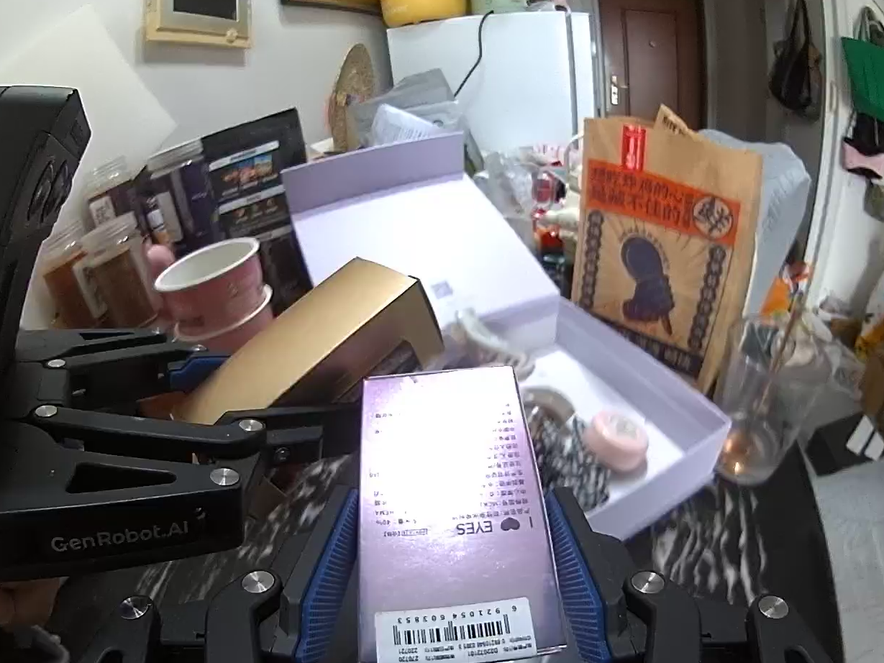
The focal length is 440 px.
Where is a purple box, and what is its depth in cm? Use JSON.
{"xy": [456, 560], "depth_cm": 10.4}
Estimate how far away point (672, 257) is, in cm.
32.7
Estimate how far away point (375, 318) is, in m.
0.145
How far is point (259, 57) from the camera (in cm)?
60.4
